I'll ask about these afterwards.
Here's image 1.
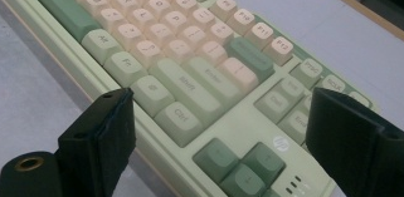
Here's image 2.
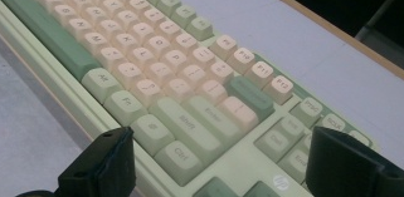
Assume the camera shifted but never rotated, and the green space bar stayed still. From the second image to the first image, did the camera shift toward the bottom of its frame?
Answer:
Yes
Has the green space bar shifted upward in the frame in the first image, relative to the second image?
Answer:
Yes
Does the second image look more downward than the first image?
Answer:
No
